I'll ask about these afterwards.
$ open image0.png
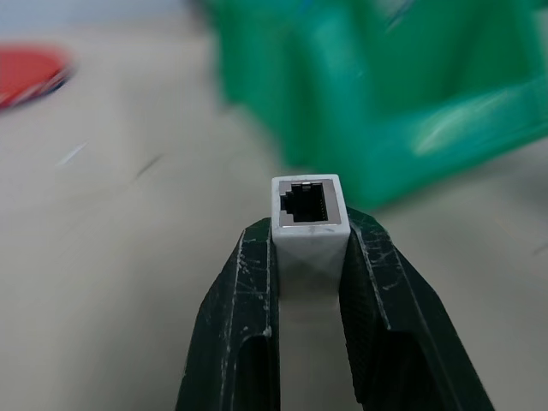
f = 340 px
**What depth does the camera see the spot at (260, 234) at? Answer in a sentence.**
The camera is separated from the spot at (260, 234) by 78 mm.

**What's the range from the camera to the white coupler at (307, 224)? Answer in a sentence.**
In camera coordinates, the white coupler at (307, 224) has a depth of 77 mm.

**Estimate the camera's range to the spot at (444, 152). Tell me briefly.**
The depth of the spot at (444, 152) is 136 mm.

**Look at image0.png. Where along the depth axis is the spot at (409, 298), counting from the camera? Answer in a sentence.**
As far as I can tell, the spot at (409, 298) is 61 mm from the camera.

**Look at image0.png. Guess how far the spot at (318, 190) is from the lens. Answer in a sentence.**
The distance from the camera to the spot at (318, 190) comes out to 89 mm.

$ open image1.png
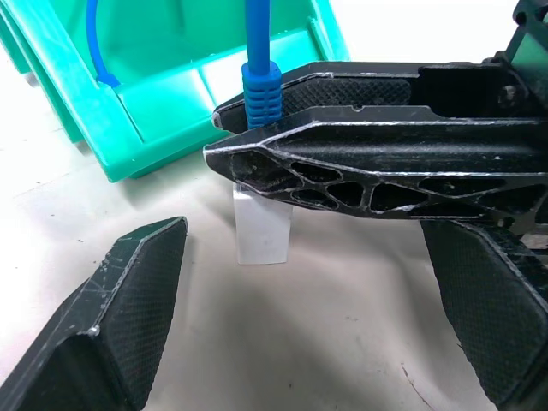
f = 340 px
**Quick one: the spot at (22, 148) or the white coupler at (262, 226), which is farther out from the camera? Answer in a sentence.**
Comparing how far the white coupler at (262, 226) and the spot at (22, 148) are from the camera, the farther is the spot at (22, 148).

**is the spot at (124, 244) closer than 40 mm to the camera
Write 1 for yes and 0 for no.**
0

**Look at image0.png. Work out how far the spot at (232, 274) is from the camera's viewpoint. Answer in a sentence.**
Along the camera's viewing axis, the spot at (232, 274) is 67 mm out.

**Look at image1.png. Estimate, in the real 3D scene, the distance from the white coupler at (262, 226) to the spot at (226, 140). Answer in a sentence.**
The real-world distance between the white coupler at (262, 226) and the spot at (226, 140) is approximately 30 mm.

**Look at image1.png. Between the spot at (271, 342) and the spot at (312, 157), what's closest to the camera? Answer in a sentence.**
Checking the spot at (271, 342) against the spot at (312, 157), the one with less depth is the spot at (312, 157).

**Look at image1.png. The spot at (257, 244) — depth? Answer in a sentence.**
The distance between the lens and the spot at (257, 244) is 106 mm.

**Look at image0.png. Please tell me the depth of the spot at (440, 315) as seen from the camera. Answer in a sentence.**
Relative to the camera, the spot at (440, 315) sits at a depth of 60 mm.

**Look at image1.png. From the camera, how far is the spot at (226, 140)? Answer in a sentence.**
Along the camera's viewing axis, the spot at (226, 140) is 82 mm out.

